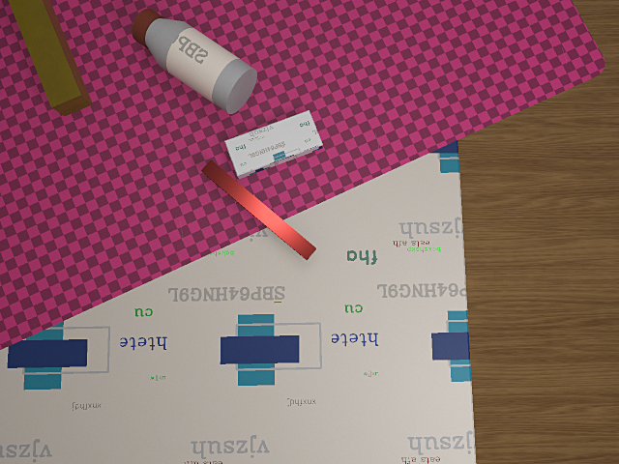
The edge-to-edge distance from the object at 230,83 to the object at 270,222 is 4 cm.
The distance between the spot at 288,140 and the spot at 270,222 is 7 cm.
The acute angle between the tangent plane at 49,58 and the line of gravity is 90°.
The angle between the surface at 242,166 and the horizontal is 1°.
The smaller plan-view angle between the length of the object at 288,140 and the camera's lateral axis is 21°.
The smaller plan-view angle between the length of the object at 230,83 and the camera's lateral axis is 35°.
